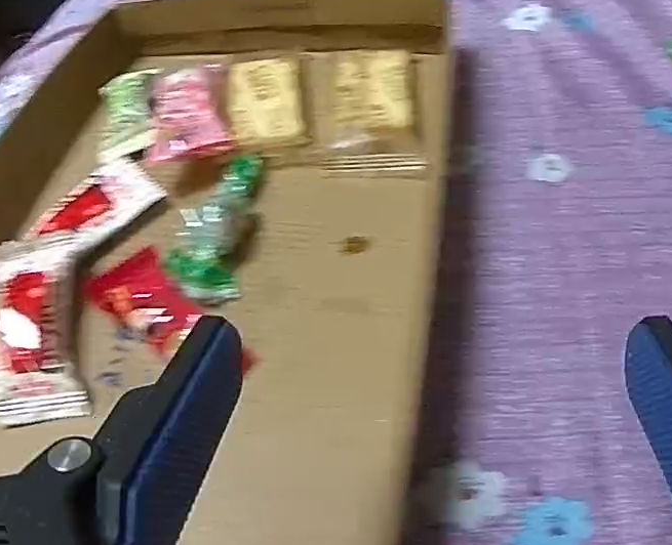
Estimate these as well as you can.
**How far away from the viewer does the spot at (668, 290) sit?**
21.1 centimeters

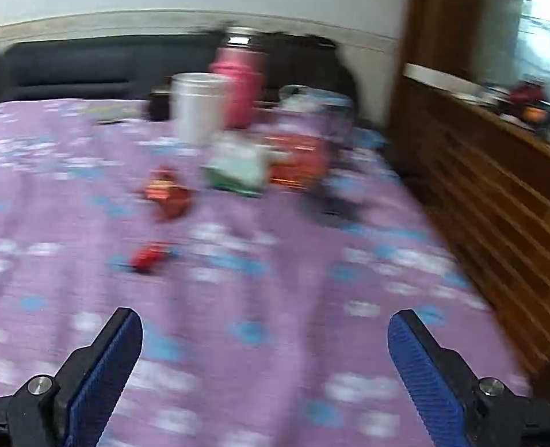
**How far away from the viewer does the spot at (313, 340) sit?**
25.5 centimeters

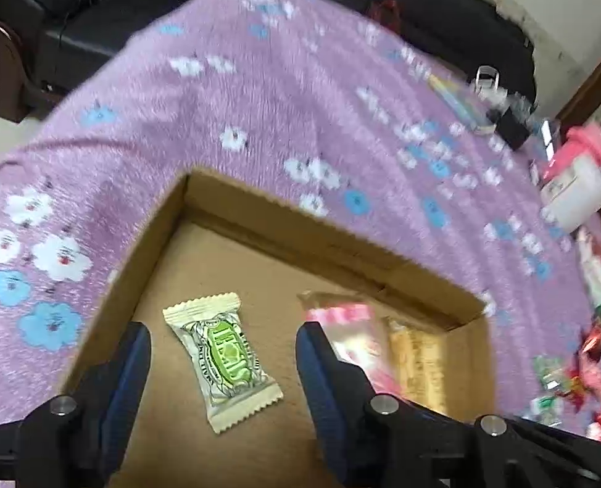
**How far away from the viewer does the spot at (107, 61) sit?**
79.5 centimeters

